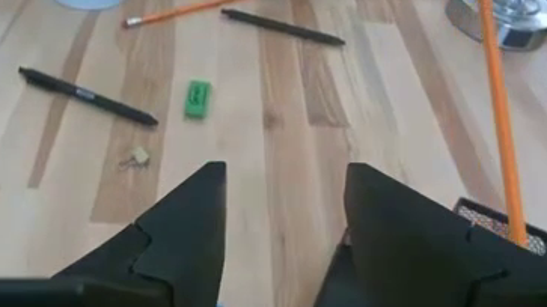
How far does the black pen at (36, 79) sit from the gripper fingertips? 397 millimeters.
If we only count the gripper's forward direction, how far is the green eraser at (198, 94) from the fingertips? 340 millimeters.
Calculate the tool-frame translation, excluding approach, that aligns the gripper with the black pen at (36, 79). Left: 200 millimeters; down: 88 millimeters.
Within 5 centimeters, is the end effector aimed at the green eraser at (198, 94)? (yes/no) No.
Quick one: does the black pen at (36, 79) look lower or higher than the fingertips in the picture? Higher.
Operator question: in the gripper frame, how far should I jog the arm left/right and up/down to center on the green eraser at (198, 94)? Left: 52 millimeters; down: 105 millimeters.
